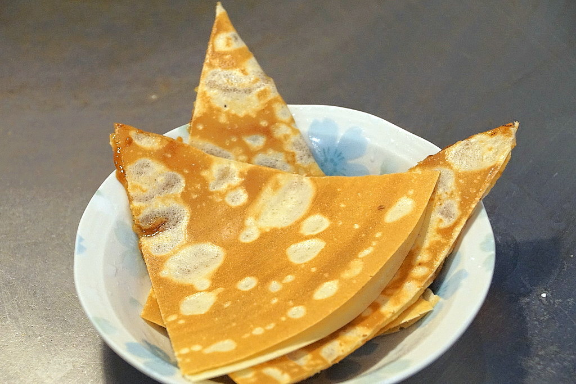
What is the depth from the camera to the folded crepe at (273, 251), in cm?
72.7
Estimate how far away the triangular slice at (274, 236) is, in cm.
72.7
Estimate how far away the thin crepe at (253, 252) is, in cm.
72.7
